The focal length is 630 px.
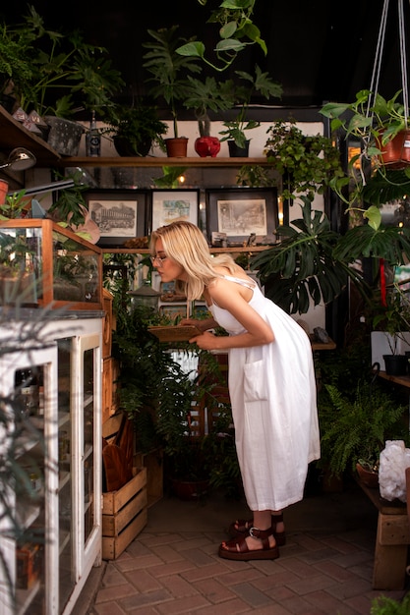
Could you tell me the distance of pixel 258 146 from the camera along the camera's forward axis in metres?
4.97

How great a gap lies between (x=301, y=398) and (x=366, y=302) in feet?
4.83

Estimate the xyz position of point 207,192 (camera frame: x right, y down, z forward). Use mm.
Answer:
(22, -858, 4707)

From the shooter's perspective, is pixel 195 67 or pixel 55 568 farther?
pixel 195 67

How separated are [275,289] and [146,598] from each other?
2.14 m

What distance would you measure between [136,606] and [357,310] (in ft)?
8.96

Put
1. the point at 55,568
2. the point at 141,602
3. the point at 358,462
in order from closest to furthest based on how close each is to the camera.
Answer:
the point at 55,568, the point at 141,602, the point at 358,462

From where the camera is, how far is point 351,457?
3463 millimetres

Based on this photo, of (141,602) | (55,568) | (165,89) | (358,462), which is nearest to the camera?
(55,568)

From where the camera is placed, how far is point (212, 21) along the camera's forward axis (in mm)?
3430

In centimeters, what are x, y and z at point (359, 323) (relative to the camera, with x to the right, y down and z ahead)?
(115, 12, 473)

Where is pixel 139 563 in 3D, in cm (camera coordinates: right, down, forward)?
(-33, 128, 317)

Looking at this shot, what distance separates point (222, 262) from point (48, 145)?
164cm

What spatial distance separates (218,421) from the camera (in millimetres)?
4227

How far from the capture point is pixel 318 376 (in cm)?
434

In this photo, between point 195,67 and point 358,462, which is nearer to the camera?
point 358,462

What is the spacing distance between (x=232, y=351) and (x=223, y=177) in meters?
2.02

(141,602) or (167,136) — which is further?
(167,136)

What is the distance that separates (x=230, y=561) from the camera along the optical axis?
3.22 m

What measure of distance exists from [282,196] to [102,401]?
2107 mm

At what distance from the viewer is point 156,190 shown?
468 cm

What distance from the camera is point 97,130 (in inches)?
180

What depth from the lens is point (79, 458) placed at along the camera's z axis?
8.30ft
